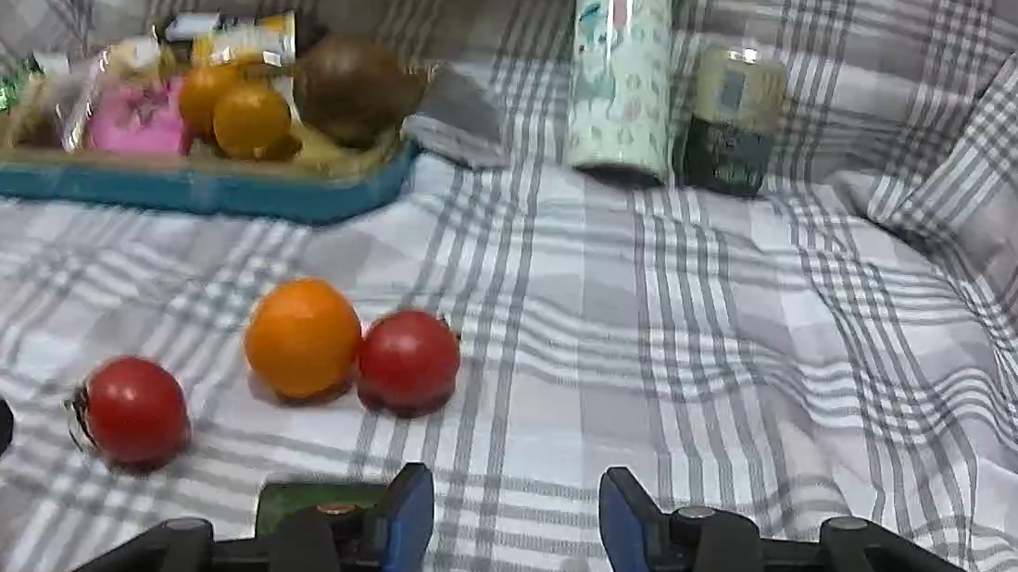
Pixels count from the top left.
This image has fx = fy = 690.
For my lab report, what is the width of the red tomato @ [409, 349], in m? Answer: ~0.034 m
Depth estimate for the patterned bottle @ [621, 65], please. Use m. Answer: ~0.398 m
Estimate the camera's range to the red tomato @ [409, 349]. Use m. Answer: ~0.227 m
